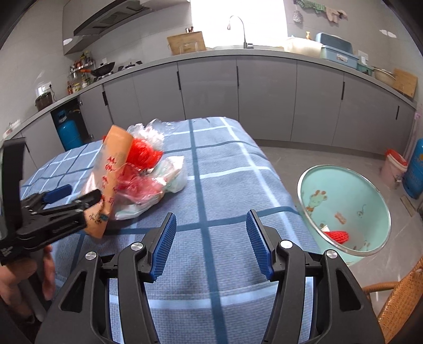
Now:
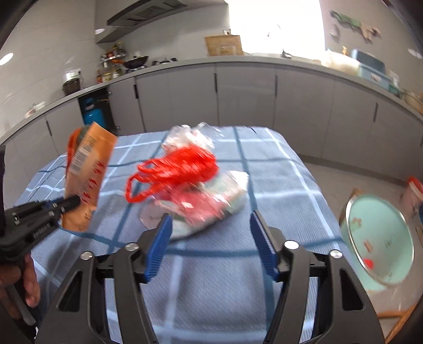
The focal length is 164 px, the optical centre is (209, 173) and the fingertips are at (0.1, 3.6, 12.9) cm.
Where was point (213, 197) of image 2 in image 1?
[155, 180]
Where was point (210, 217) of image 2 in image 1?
[153, 197]
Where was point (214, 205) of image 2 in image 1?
[156, 187]
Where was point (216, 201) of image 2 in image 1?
[157, 183]
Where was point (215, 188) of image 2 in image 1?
[156, 172]
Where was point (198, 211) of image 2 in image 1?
[142, 193]
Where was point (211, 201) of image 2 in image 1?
[153, 184]
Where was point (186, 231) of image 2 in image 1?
[136, 212]
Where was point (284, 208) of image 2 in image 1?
[227, 185]
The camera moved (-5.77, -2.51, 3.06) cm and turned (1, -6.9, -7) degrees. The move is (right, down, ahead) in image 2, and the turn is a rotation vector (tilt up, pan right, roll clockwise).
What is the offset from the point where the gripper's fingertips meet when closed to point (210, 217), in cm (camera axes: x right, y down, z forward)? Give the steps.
Match in image 1: (153, 197)
Lens distortion: too large to triangulate
Depth ≈ 19.9 cm
Right of the camera = (x - centre x) · depth / focal length = (210 - 209) · 19.9 / 164 = 0.1 cm
Down from the camera = (y - centre y) · depth / focal length = (217 - 173) · 19.9 / 164 = 5.3 cm
Offset = (right, down, depth) - fingertips = (0.1, 5.3, 19.9) - (0.1, 3.6, 12.9) = (0.0, 1.7, 7.0) cm
Between the fingers? no
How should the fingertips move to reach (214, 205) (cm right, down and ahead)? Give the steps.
Match in image 1: (156, 187)
Lens distortion: too large to triangulate
Depth ≈ 19.7 cm
Right of the camera = (x - centre x) · depth / focal length = (214 - 209) · 19.7 / 164 = 0.6 cm
Down from the camera = (y - centre y) · depth / focal length = (205 - 173) · 19.7 / 164 = 3.8 cm
Offset = (right, down, depth) - fingertips = (0.6, 3.8, 19.7) - (0.1, 3.6, 12.9) = (0.5, 0.2, 6.8) cm
Between the fingers? no
